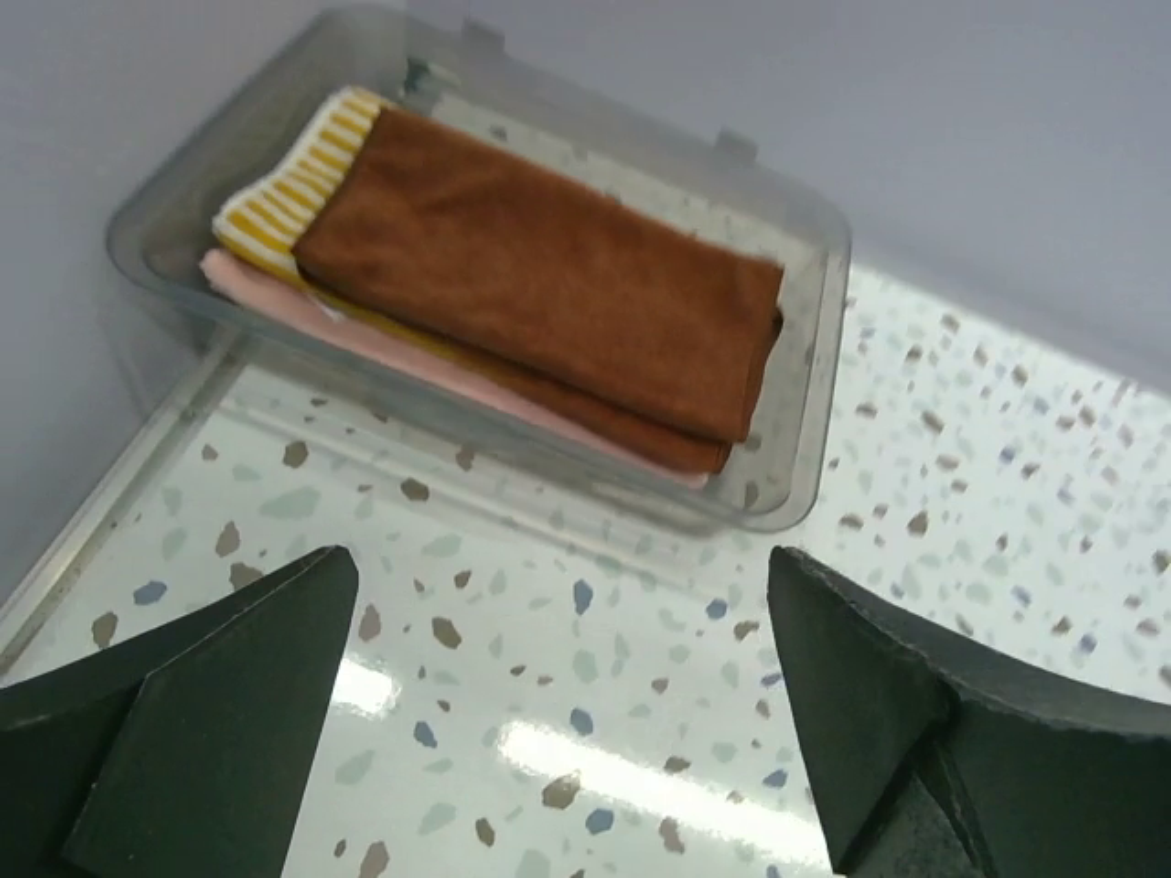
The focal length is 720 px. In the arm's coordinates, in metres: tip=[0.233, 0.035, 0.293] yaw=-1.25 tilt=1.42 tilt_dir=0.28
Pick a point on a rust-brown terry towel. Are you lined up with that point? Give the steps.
Rust-brown terry towel: at (472, 246)
Going straight down, the gripper lands at: (442, 768)
Offset right in the image ≈ -0.020 m (measured parallel to the ground, though from here the point appears right of the landing spot)
Offset up in the image ≈ 0.293 m
Image right, in the arm's axes = (cos(yaw), sin(yaw)) = (cos(-1.25), sin(-1.25)) = (0.315, -0.949)
Image up, in the arm's axes = (-sin(yaw), cos(yaw)) = (0.949, 0.315)
Move = offset right * image right + offset up * image up = -0.020 * (0.315, -0.949) + 0.293 * (0.949, 0.315) = (0.272, 0.111) m
Goal = tip + move = (0.233, 0.035) + (0.272, 0.111) = (0.505, 0.146) m
Distance to move = sqrt(0.272^2 + 0.111^2) = 0.294 m
Lined up (within 0.02 m)? 0.294 >= 0.02, so no
